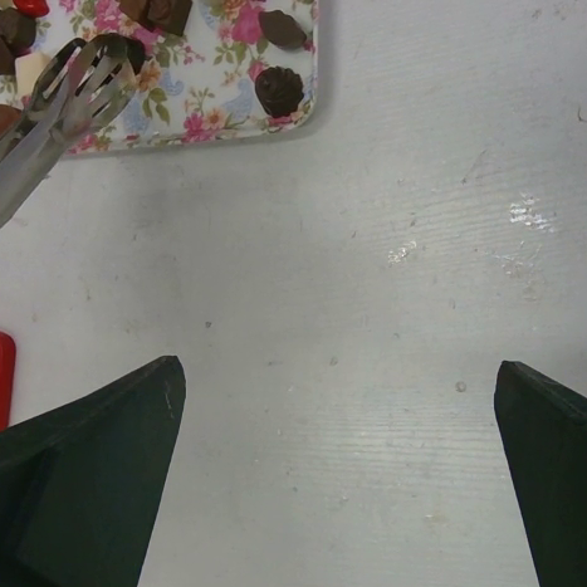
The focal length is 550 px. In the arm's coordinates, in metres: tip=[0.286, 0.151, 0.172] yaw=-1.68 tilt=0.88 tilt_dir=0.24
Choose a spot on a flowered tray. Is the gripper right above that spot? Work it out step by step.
Flowered tray: pixel (195, 106)
Going straight down, the gripper lands at: (458, 315)
Offset right in the image ≈ -0.174 m
Offset up in the image ≈ 0.134 m
Image right, in the arm's axes = (cos(yaw), sin(yaw)) = (cos(-1.68), sin(-1.68)) = (-0.109, -0.994)
Image up, in the arm's axes = (-sin(yaw), cos(yaw)) = (0.994, -0.109)
Move = offset right × image right + offset up × image up = -0.174 × (-0.109, -0.994) + 0.134 × (0.994, -0.109) = (0.152, 0.158) m
Target = tip + move = (0.286, 0.151) + (0.152, 0.158) = (0.438, 0.309) m
Distance to move = √(0.152² + 0.158²) = 0.219 m
Lined up (within 0.02 m)? 0.219 ≥ 0.02, so no
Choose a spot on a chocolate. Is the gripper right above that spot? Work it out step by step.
Chocolate: pixel (277, 87)
Going straight down, the gripper lands at: (458, 315)
Offset right in the image ≈ -0.104 m
Offset up in the image ≈ 0.133 m
Image right, in the arm's axes = (cos(yaw), sin(yaw)) = (cos(-1.68), sin(-1.68)) = (-0.109, -0.994)
Image up, in the arm's axes = (-sin(yaw), cos(yaw)) = (0.994, -0.109)
Move = offset right × image right + offset up × image up = -0.104 × (-0.109, -0.994) + 0.133 × (0.994, -0.109) = (0.144, 0.089) m
Target = tip + move = (0.286, 0.151) + (0.144, 0.089) = (0.430, 0.240) m
Distance to move = √(0.144² + 0.089²) = 0.169 m
Lined up (within 0.02 m)? 0.169 ≥ 0.02, so no
